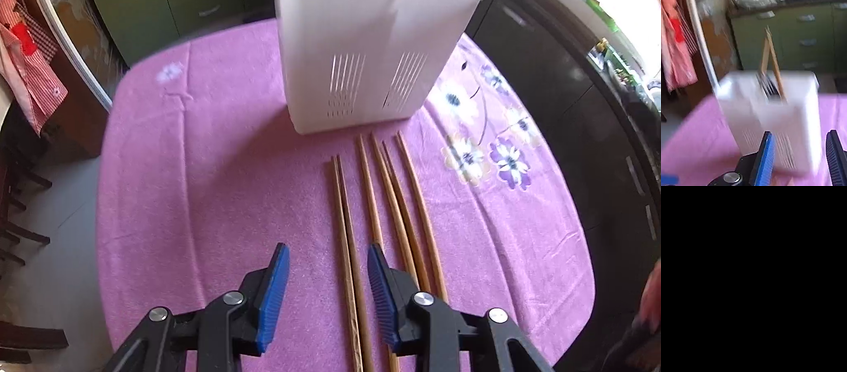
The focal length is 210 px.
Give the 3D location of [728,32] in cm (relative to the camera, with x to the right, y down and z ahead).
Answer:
(-24.0, -53.2, 179.8)

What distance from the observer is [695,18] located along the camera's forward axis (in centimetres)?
121.2

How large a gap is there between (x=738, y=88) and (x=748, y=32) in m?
1.565

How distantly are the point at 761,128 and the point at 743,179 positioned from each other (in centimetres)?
20.5

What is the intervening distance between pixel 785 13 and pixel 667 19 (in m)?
0.968

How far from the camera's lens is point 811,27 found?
1675 mm

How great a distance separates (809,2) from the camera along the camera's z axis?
1.559m

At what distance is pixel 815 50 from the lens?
178.3 centimetres

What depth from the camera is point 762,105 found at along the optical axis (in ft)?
0.865

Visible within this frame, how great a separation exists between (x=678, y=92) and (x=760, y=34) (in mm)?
1163

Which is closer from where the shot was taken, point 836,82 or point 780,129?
point 780,129

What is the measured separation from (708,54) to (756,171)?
132.9 cm

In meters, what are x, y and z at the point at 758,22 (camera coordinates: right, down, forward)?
(0.022, -0.608, 1.742)

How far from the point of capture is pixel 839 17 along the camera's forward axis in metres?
1.568

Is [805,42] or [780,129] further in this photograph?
[805,42]

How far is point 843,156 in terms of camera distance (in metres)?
0.087

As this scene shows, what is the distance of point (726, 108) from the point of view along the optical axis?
0.991 feet

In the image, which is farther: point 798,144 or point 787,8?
point 787,8

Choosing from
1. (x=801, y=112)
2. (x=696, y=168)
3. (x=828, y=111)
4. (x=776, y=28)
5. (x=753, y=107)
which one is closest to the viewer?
(x=801, y=112)

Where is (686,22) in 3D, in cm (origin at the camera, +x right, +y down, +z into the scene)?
(-45.6, -44.7, 125.3)

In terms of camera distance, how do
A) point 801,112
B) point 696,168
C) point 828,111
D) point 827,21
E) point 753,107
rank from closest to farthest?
1. point 801,112
2. point 753,107
3. point 696,168
4. point 828,111
5. point 827,21

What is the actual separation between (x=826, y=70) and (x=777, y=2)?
791 mm

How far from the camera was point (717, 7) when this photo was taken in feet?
5.206
